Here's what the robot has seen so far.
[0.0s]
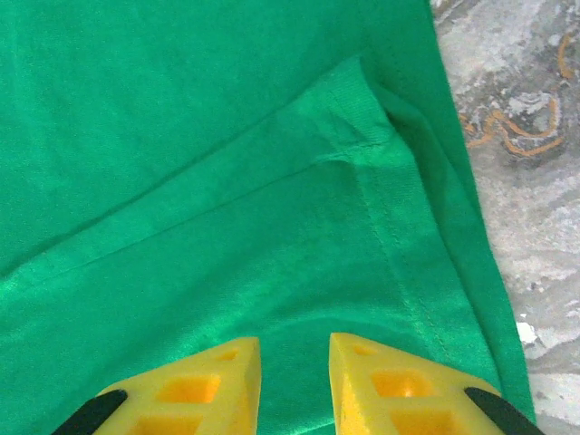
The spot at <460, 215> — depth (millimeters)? 122 mm.
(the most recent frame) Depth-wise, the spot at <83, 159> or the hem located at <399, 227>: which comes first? The hem located at <399, 227>.
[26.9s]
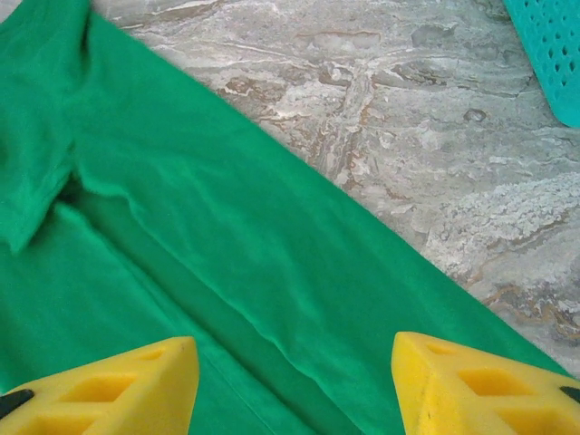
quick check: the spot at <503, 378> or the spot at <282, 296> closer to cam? The spot at <503, 378>.
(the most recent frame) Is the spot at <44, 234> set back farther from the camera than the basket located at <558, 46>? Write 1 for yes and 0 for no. 1
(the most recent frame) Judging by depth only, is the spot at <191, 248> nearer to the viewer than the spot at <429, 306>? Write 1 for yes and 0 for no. 0
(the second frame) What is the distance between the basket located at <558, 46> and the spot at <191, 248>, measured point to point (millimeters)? 254 mm.
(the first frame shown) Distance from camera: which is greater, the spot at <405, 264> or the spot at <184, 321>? The spot at <184, 321>.
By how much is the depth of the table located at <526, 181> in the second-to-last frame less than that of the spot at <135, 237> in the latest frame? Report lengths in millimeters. 128 mm.
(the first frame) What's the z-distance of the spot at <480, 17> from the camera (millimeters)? 114 mm.
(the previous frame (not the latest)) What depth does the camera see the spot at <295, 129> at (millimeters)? 132 mm.
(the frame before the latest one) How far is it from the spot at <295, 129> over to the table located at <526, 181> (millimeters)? 82 mm.
